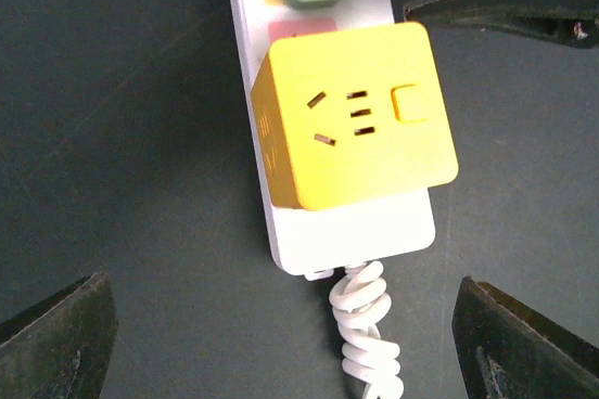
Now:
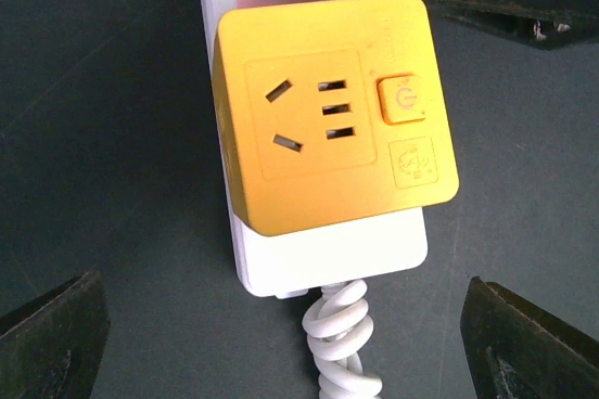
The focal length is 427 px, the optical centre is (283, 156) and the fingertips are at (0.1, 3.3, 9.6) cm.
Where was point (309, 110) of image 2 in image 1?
[340, 114]
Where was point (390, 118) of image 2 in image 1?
[402, 119]
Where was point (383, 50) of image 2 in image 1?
[396, 66]
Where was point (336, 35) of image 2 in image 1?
[360, 55]
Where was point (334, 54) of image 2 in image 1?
[359, 71]
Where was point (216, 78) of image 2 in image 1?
[258, 92]
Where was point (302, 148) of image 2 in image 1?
[335, 143]
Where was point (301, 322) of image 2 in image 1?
[327, 298]
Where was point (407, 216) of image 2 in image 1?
[416, 196]
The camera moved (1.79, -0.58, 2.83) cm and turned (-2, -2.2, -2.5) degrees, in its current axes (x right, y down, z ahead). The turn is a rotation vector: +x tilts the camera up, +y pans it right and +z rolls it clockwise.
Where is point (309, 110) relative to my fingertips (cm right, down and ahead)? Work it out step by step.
In image 1: (340, 114)
Lens distortion: small
With the camera's turn undone = (340, 114) rotated by (2, 2.2, 2.5) degrees = (359, 102)
Parallax in x = 359 − 309 = 50 px
Pixels from centre = 359 − 283 = 76 px
Depth = (focal length × move right − pixels from centre × move ahead) / parallax = (427 × 1.79 − 76 × 2.83) / 50 = (764.33 − 215.08) / 50 = 549.25 / 50 = 11.0 cm
Right of the camera = (x − centre x) × depth / focal length = (309 − 283) × 11.0 / 427 = 0.7 cm
Down from the camera = (y − centre y) × depth / focal length = (110 − 156) × 11.0 / 427 = -1.2 cm
From the fingertips = (right, down, depth) − fingertips = (0.7, -1.2, 11.0) − (0.1, 3.3, 9.6) = (0.6, -4.5, 1.4) cm
Would the fingertips close on that exact spot? no
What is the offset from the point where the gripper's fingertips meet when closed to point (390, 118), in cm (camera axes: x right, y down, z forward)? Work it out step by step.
In image 1: (402, 119)
Lens distortion: small
With the camera's turn undone = (402, 119) rotated by (2, 2.2, 2.5) degrees = (422, 109)
Parallax in x = 422 − 390 = 32 px
Pixels from centre = 422 − 283 = 139 px
Depth = (focal length × move right − pixels from centre × move ahead) / parallax = (427 × 1.79 − 139 × 2.83) / 32 = (764.33 − 393.37) / 32 = 370.96 / 32 = 11.6 cm
Right of the camera = (x − centre x) × depth / focal length = (390 − 283) × 11.6 / 427 = 2.9 cm
Down from the camera = (y − centre y) × depth / focal length = (118 − 156) × 11.6 / 427 = -1.0 cm
From the fingertips = (right, down, depth) − fingertips = (2.9, -1.0, 11.6) − (0.1, 3.3, 9.6) = (2.8, -4.3, 2.0) cm
Would the fingertips close on that exact spot? no
